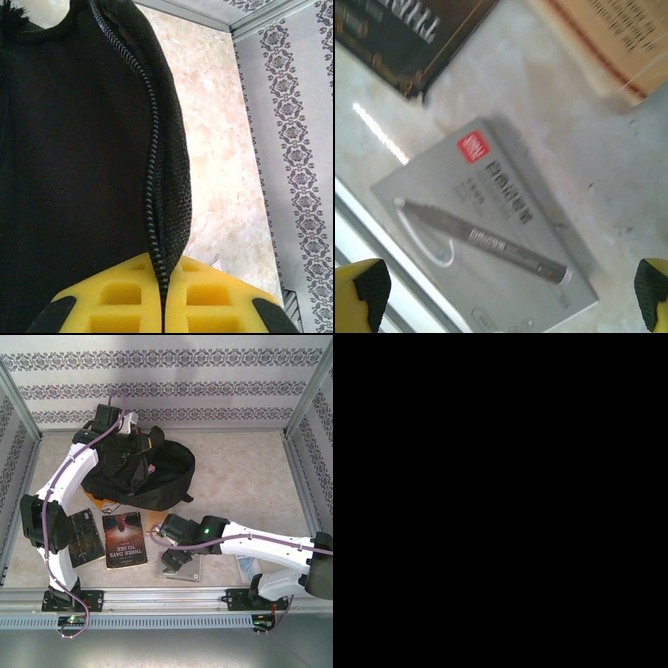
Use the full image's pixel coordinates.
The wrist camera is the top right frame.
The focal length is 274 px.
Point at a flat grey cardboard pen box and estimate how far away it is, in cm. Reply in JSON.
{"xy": [490, 229], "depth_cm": 17.4}
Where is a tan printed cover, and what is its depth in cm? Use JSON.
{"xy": [636, 34], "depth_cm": 17.1}
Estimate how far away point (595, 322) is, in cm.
21.7
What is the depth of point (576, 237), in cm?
21.0
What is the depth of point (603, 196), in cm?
20.6
